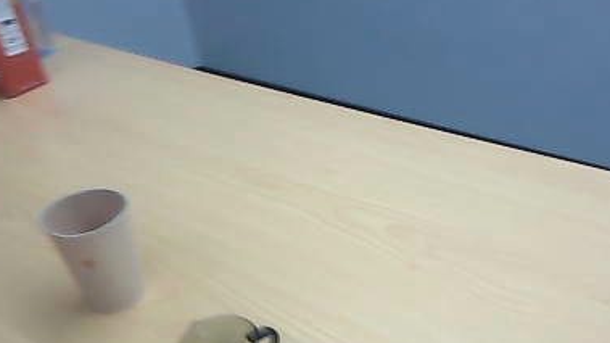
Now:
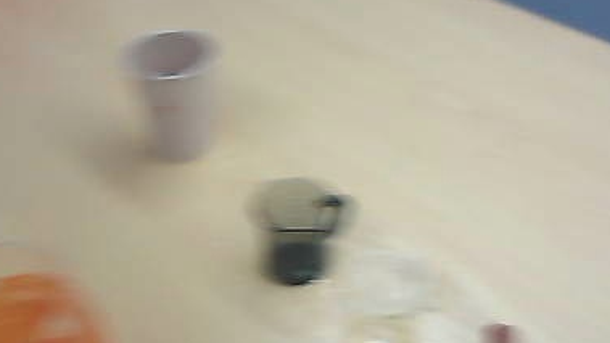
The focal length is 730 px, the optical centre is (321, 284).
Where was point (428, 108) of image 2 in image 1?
[356, 231]
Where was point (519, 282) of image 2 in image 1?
out of view
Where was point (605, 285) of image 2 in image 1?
out of view
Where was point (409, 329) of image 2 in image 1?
out of view
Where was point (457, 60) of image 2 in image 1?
[380, 182]
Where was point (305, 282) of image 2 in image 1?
out of view
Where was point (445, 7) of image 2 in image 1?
[363, 135]
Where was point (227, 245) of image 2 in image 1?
out of view
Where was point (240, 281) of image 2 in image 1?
out of view
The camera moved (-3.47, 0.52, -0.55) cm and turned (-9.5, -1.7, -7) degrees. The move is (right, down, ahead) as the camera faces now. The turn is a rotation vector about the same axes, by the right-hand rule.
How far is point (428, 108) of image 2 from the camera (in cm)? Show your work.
In image 1: (356, 231)
Lens distortion: small
With the camera's turn undone = (356, 231) rotated by (9.5, 1.7, 7) degrees = (393, 113)
Parallax in x = 393 - 428 = -35 px
Pixels from centre = 393 - 321 = 72 px
Depth = (focal length * move right - pixels from centre * move ahead) / parallax = (730 * (-3.47) - 72 * (-0.55)) / (-35) = (-2533.1 - (-39.6)) / (-35) = -2493.5 / (-35) = 71.2 cm
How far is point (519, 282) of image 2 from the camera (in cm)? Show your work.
In image 1: out of view, so can't triangulate
Estimated depth: about 54.9 cm
